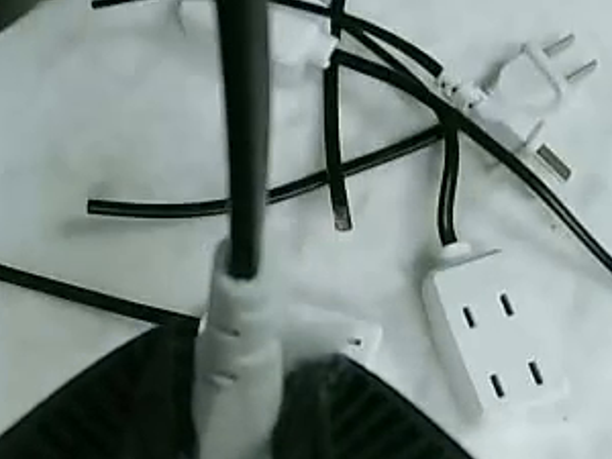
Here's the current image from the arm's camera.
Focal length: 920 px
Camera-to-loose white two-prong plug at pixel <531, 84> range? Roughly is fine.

Around 33 cm.

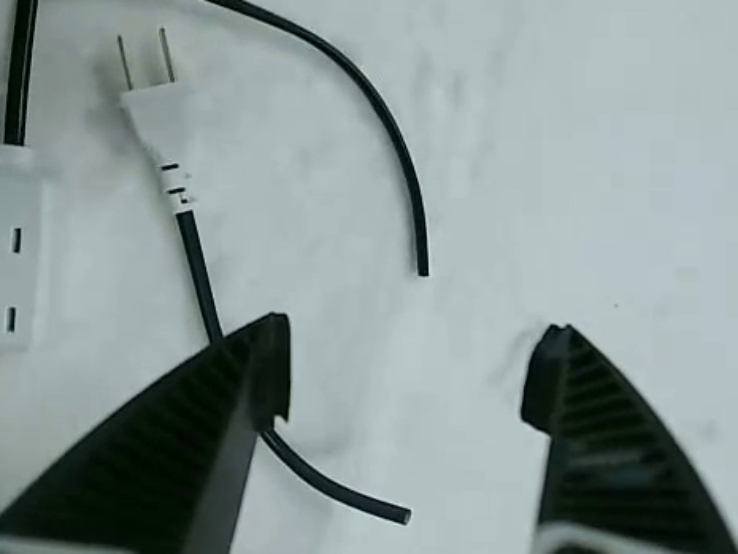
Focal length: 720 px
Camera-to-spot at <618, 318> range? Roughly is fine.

Around 26 cm.

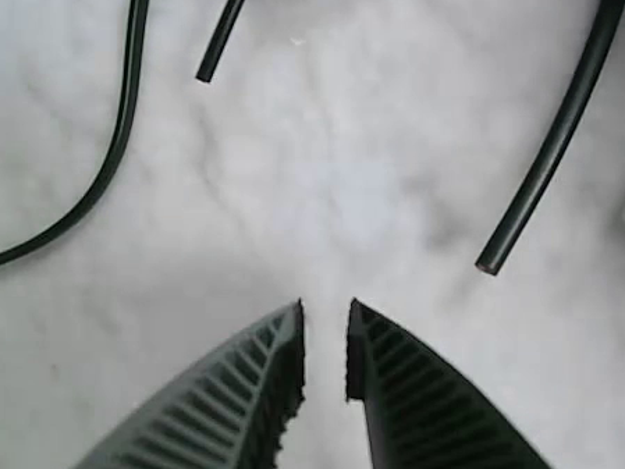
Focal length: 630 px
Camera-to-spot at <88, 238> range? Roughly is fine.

Around 16 cm.

